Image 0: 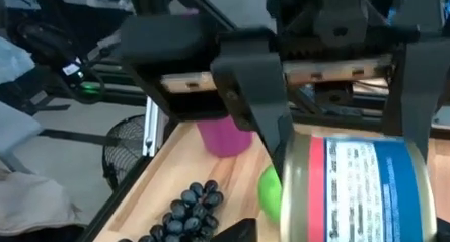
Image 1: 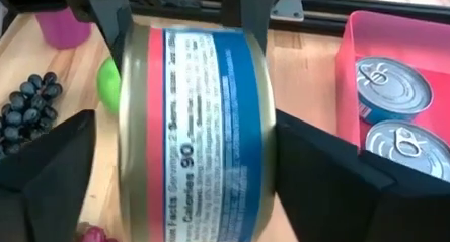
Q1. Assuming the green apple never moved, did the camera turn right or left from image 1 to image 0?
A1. left

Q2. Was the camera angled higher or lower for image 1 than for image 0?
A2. lower

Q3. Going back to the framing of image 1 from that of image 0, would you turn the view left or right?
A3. right

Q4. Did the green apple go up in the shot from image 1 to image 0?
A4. no

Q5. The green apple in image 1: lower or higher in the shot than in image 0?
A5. higher

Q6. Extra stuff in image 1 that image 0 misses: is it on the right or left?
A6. right

